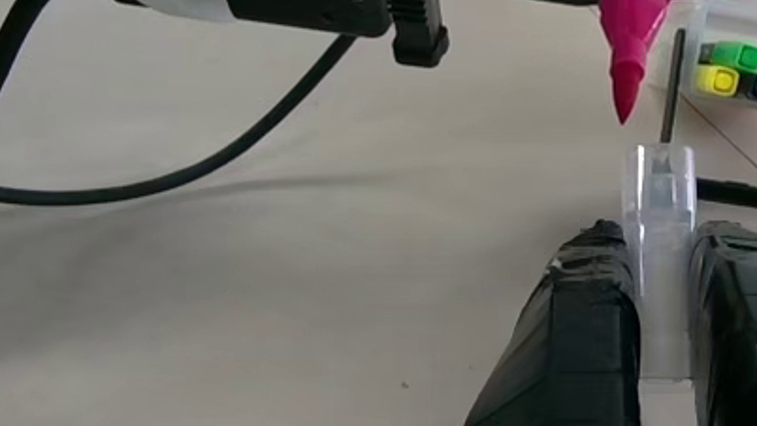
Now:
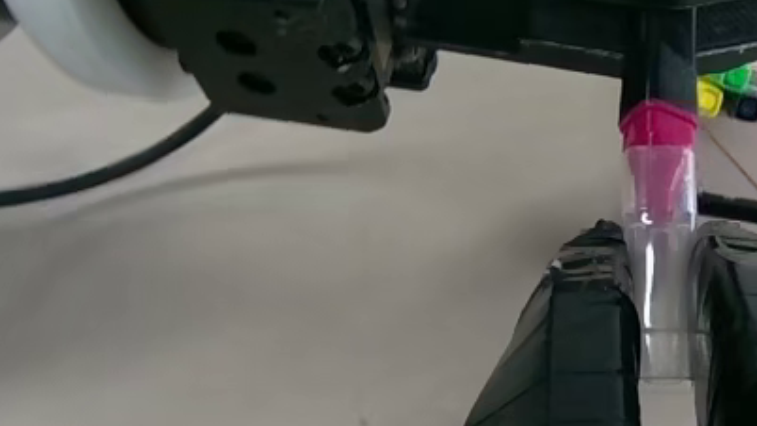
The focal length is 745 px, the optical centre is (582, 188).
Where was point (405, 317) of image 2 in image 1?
[438, 296]
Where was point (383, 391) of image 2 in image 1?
[416, 361]
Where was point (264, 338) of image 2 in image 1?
[302, 312]
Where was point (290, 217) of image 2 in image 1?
[328, 208]
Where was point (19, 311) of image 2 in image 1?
[73, 285]
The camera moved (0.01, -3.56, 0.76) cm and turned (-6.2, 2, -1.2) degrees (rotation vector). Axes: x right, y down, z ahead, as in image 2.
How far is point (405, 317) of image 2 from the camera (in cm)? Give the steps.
Same point in image 1: (438, 296)
Lens distortion: small
Without the rotation = (438, 296) rotated by (6.2, -2, 1.2) degrees = (411, 212)
Shift in y = 212 - 317 = -105 px
Pixels from centre = 212 - 188 = 24 px
Depth = (focal length * move down - pixels from centre * move ahead) / shift = (745 * (-3.56) - 24 * 0.76) / (-105) = (-2652.2 - 18.24) / (-105) = -2670.44 / (-105) = 25.4 cm
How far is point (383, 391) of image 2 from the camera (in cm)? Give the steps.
Same point in image 1: (416, 361)
Lens distortion: small
Without the rotation = (416, 361) rotated by (6.2, -2, 1.2) degrees = (389, 275)
Shift in y = 275 - 391 = -116 px
Pixels from centre = 275 - 188 = 87 px
Depth = (focal length * move down - pixels from centre * move ahead) / shift = (745 * (-3.56) - 87 * 0.76) / (-116) = (-2652.2 - 66.12) / (-116) = -2718.32 / (-116) = 23.4 cm
